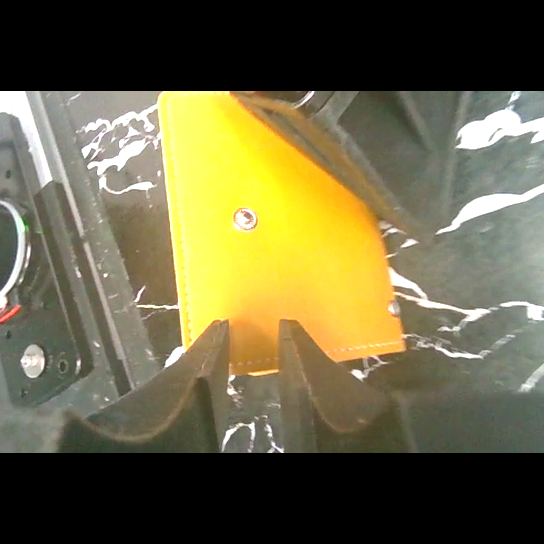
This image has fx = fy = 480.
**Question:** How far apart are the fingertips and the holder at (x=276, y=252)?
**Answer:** 3.3 centimetres

